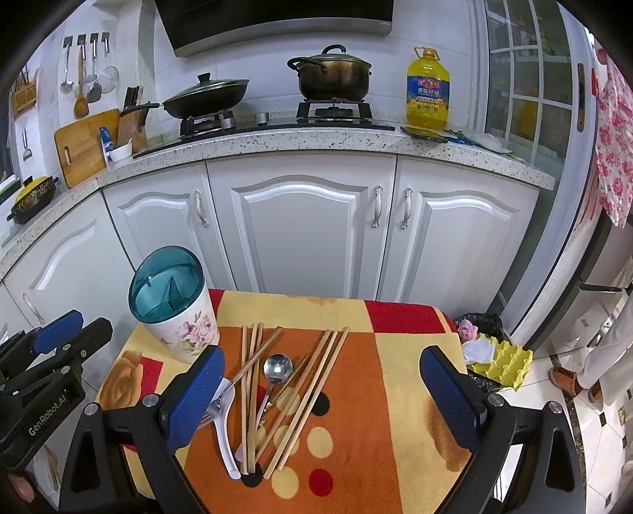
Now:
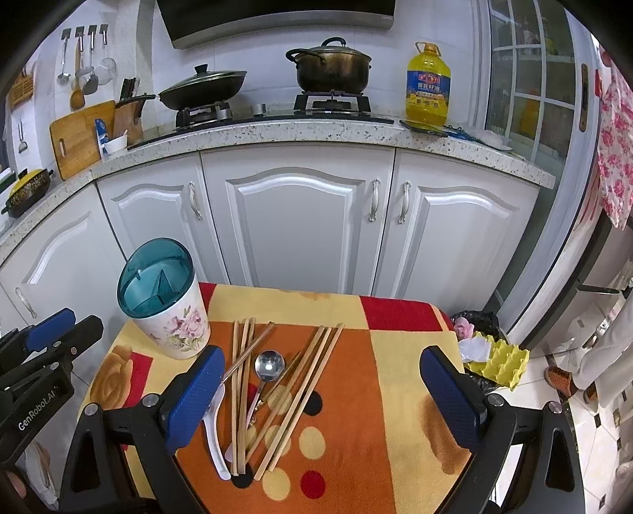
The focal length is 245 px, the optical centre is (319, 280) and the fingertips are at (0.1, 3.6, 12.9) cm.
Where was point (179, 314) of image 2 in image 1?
[190, 320]
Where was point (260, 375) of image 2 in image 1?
[269, 377]
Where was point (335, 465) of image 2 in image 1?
[342, 463]
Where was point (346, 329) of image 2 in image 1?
[352, 333]
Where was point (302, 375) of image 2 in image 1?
[310, 377]
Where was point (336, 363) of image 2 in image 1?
[342, 365]
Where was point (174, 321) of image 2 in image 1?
[185, 326]
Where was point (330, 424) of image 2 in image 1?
[337, 424]
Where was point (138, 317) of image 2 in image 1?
[149, 322]
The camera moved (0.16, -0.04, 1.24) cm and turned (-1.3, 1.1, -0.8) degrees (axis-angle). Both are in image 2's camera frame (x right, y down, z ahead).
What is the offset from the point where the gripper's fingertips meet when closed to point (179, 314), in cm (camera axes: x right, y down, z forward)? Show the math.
In image 1: (190, 320)
Lens distortion: too large to triangulate
Estimated depth: about 26.0 cm
Right of the camera: about -17.0 cm
Down from the camera: about 4.2 cm
From the fingertips = (right, down, depth) - fingertips = (-17.0, 4.2, 26.0) - (0.1, 3.6, 12.9) = (-17.1, 0.6, 13.1) cm
Between the fingers? no
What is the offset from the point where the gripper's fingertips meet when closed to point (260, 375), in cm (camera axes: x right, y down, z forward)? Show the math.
In image 1: (269, 377)
Lens distortion: small
Without the rotation = (269, 377) rotated by (1.3, -1.1, 0.8) degrees = (263, 370)
Shift in y = 370 - 375 = -5 px, too small to triangulate
Estimated depth: about 29.5 cm
Right of the camera: about -7.6 cm
Down from the camera: about 12.3 cm
From the fingertips = (right, down, depth) - fingertips = (-7.6, 12.3, 29.5) - (0.1, 3.6, 12.9) = (-7.7, 8.7, 16.6) cm
Between the fingers? no
